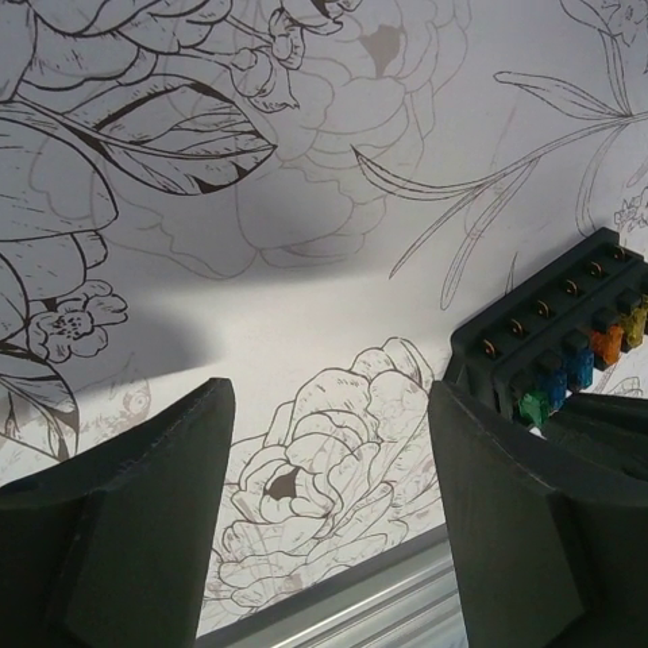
In which direction and by how much should the end effector translate sideways to align with the green fuse in cm?
8.3 to the right
How far ahead of the fingertips, along the gripper's axis, is the green fuse in cm?
2.5
